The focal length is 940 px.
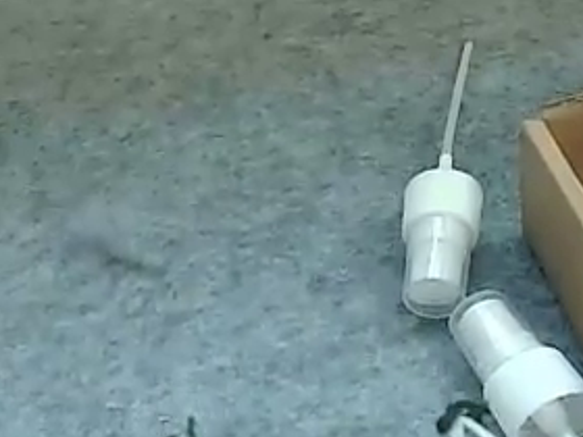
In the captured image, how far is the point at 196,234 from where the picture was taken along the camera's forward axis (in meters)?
0.303

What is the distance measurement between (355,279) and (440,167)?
4.4 cm

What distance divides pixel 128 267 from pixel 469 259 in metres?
0.105

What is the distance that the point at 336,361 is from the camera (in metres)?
0.257

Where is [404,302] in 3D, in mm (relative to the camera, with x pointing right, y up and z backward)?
(31, -23, -262)

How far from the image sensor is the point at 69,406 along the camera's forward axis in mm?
255

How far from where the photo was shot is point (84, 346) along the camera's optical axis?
272 millimetres

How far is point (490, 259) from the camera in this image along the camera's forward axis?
27.9 cm

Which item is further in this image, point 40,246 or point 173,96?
point 173,96

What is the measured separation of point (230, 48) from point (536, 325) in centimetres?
18.0

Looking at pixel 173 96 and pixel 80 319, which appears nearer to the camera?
pixel 80 319

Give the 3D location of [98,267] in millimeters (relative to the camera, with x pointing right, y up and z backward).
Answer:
(-61, -15, -296)

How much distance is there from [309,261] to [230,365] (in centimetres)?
4.5

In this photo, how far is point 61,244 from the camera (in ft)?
1.007

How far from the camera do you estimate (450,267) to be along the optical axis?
258 mm

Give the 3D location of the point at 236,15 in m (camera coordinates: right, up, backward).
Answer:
(-0.023, 0.083, -0.399)

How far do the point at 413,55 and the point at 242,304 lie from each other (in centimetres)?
13.5

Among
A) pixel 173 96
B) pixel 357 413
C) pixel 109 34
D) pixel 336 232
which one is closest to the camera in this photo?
pixel 357 413

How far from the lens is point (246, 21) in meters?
0.396

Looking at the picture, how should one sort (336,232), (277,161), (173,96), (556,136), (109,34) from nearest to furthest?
(556,136)
(336,232)
(277,161)
(173,96)
(109,34)

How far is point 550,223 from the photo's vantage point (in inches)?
10.01

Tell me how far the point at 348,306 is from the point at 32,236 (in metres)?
0.113

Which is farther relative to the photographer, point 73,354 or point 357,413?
point 73,354
